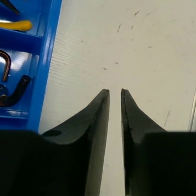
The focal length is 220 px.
### How much more must the gripper move forward for its fingers to be level with the tray near (55, 18)?
Close to 8.6 centimeters.

### Measure the sideways offset of the tray near (55, 18) from the jaws.
Roughly 6.0 centimeters to the left.

